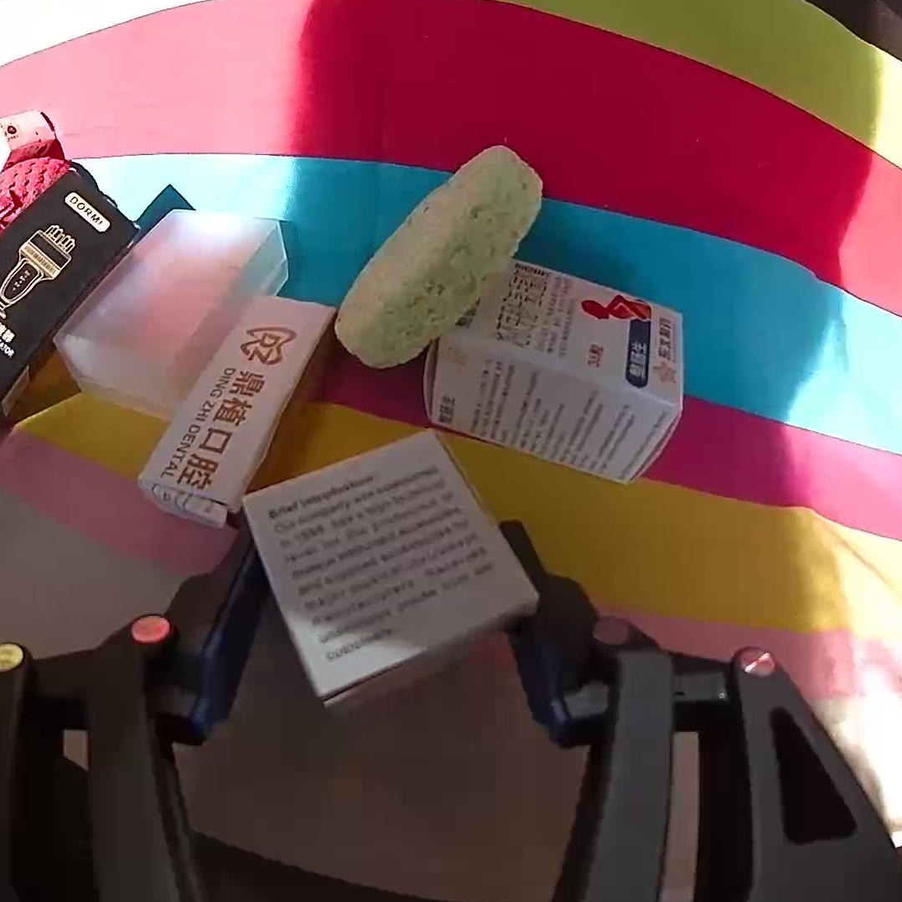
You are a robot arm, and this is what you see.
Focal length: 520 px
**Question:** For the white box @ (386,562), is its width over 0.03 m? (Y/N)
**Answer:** Y

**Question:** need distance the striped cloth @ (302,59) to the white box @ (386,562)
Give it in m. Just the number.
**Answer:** 0.218

